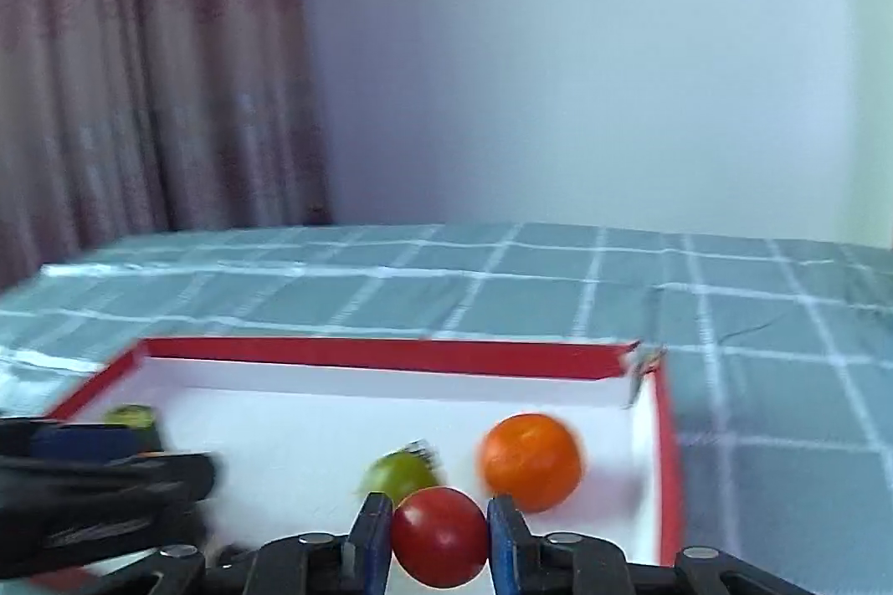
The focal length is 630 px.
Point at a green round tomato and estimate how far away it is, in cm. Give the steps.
Pixel: (401, 472)
Endpoints: (367, 492), (432, 460)
Span in pixels = √((432 - 367)² + (492 - 460)²) = 72 px
Actual span ≈ 2.9 cm
Distance = focal length × actual span / span in pixels = 630 × 2.9 / 72 = 25.4 cm
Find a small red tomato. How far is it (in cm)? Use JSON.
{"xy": [438, 532], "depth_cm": 12.4}
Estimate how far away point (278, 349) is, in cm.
36.4
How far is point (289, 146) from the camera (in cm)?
138.1
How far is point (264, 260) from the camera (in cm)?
62.1
